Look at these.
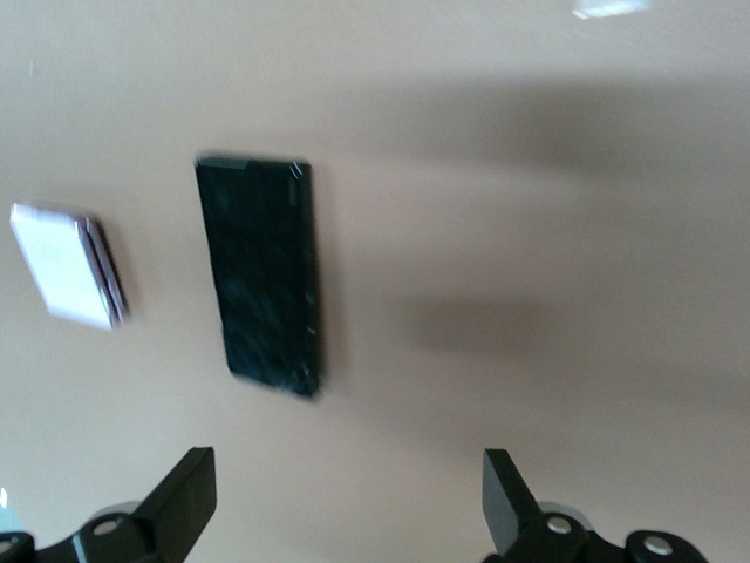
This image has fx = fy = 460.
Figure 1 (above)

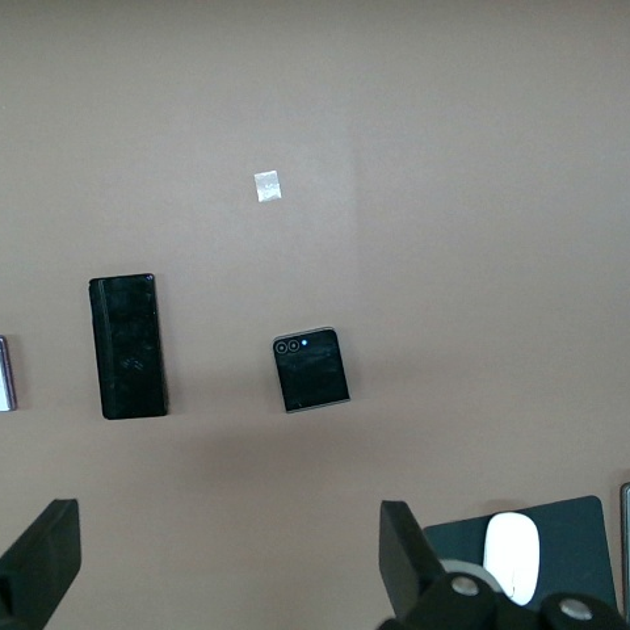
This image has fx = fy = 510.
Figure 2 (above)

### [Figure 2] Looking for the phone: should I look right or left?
left

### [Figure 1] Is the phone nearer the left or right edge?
left

